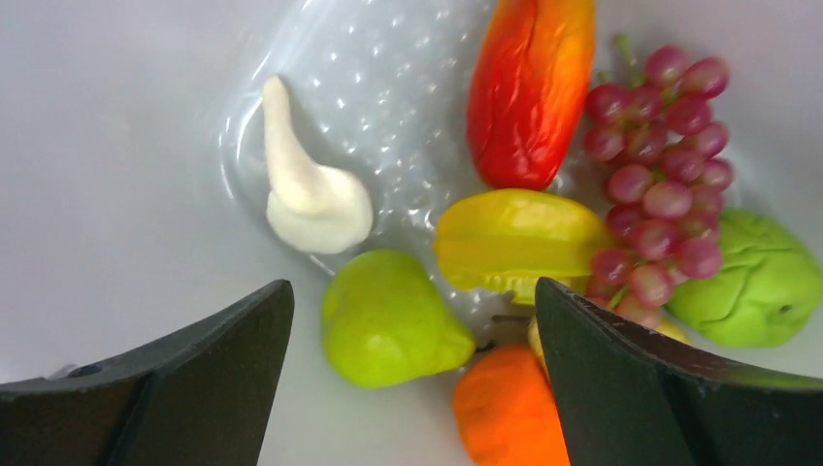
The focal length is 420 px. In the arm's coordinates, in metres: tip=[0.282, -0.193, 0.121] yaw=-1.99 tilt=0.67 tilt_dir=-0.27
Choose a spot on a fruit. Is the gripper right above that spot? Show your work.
Fruit: at (395, 337)
Where the gripper would land: (434, 226)
Error right in the image ≈ -0.015 m
Error up in the image ≈ -0.043 m
Image right, in the arm's axes = (cos(yaw), sin(yaw)) = (cos(-1.99), sin(-1.99)) = (-0.407, -0.913)
Image up, in the arm's axes = (-sin(yaw), cos(yaw)) = (0.913, -0.407)
Move = error right × image right + error up × image up = -0.015 × (-0.407, -0.913) + (-0.043) × (0.913, -0.407) = (-0.033, 0.031) m
Goal = tip + move = (0.282, -0.193) + (-0.033, 0.031) = (0.249, -0.162) m
Length of the move = √((-0.033)² + 0.031²) = 0.045 m
Lined up (within 0.02 m)? 0.045 ≥ 0.02, so no
